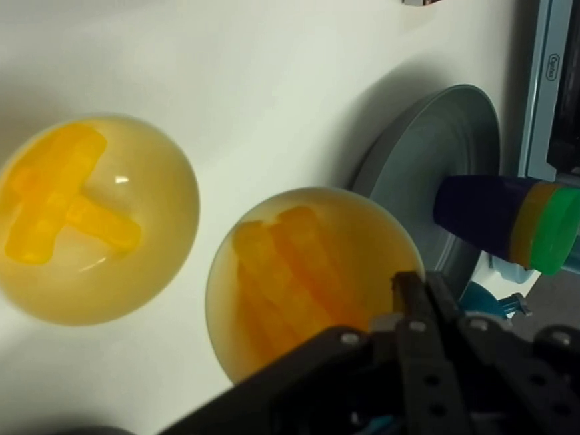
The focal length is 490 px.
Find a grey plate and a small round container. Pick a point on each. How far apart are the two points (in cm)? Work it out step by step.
Grey plate: at (439, 142), depth ≈ 44.3 cm
Small round container: at (315, 251), depth ≈ 16.4 cm
Gap in the image plane ≈ 14.1 cm
Depth gap = 44.3 - 16.4 = 27.9 cm
Distance = √(gap in the image plane² + depth gap²) = √(14.1² + 27.9²) = 31.3 cm
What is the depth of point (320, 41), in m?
0.298
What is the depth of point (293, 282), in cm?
16.1
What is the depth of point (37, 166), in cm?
16.4
